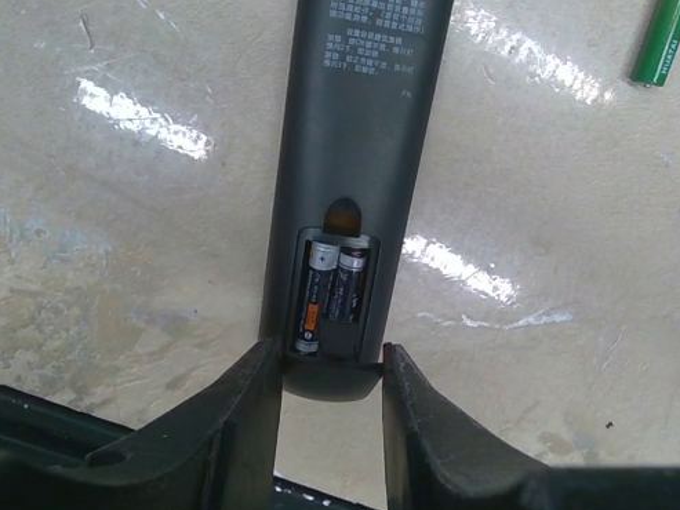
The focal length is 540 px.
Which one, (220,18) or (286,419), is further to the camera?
(286,419)

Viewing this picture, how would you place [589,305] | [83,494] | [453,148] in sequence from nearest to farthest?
[83,494] < [453,148] < [589,305]

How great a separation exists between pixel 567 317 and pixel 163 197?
0.533ft

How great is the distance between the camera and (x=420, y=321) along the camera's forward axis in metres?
0.213

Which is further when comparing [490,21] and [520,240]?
[520,240]

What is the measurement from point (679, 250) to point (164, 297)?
0.657 ft

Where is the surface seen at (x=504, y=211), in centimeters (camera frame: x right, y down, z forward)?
(6.1, -1.6, 19.7)

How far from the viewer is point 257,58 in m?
0.177

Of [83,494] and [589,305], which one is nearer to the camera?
[83,494]

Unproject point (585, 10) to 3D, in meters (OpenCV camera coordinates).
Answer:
(0.080, -0.080, 0.174)

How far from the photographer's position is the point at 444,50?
0.581 ft

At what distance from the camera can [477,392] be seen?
22.5 cm

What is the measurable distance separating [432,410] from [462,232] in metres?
0.115

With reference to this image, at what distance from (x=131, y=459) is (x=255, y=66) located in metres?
0.138

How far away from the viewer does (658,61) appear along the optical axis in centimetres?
17.1

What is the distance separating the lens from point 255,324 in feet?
0.693

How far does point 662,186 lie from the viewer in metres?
0.195

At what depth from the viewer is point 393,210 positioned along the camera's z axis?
0.594 feet

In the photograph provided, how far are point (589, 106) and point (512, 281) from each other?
0.227 ft

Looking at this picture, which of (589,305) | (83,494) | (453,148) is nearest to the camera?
(83,494)

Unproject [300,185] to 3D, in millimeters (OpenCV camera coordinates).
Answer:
(-13, -22, 174)

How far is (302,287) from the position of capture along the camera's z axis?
185mm

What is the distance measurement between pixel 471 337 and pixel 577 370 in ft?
0.165
